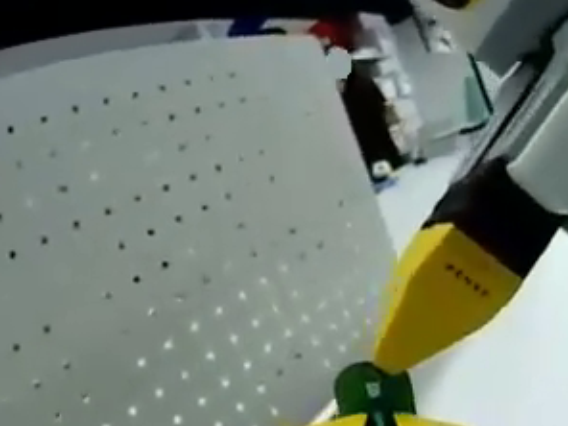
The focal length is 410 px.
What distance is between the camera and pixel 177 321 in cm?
29.0

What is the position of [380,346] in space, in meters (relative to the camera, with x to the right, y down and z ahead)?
(0.027, 0.038, 0.109)

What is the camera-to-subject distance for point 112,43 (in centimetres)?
281.4

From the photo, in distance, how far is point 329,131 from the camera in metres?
0.437

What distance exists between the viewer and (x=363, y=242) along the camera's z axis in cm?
44.4

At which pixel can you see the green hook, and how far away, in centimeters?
[371, 394], 11.0 centimeters

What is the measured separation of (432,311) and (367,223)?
1.171ft

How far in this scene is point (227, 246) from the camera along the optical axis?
33.1 cm

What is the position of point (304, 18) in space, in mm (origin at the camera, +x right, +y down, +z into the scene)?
(145, -2227, 4318)

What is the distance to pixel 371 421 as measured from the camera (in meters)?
0.102

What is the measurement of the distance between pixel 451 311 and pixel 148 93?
0.282m

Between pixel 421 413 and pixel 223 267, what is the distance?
210mm

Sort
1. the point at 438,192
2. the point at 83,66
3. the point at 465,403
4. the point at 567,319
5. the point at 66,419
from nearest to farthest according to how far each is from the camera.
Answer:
the point at 66,419
the point at 83,66
the point at 465,403
the point at 567,319
the point at 438,192

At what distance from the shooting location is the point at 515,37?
122mm

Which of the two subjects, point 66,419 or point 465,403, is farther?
point 465,403

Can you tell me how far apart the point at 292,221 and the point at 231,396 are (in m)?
0.167

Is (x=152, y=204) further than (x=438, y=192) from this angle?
No

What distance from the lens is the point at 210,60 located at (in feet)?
1.134
